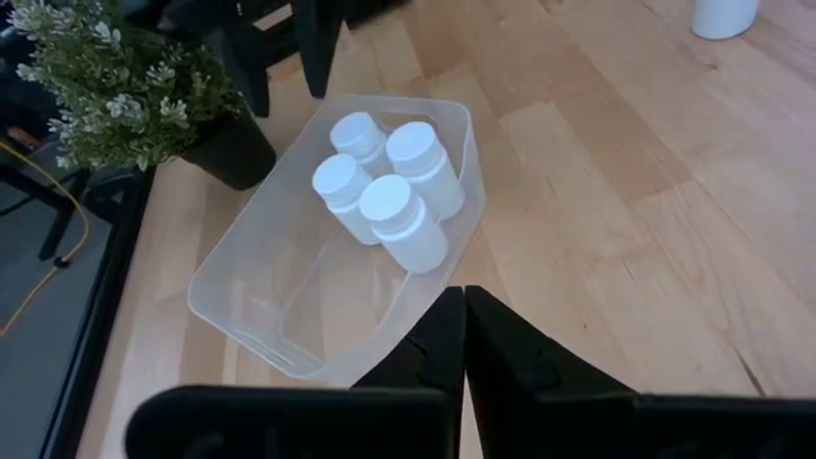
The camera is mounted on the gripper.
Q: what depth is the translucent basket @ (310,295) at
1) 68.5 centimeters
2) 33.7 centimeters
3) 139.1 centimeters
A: 2
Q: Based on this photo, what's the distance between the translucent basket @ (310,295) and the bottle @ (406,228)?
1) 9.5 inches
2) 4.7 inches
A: 2
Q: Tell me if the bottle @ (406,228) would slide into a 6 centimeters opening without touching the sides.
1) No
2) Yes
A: 2
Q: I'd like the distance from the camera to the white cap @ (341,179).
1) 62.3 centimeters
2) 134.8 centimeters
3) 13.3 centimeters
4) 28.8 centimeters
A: 4
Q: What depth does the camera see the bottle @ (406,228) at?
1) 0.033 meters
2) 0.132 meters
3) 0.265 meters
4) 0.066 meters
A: 3
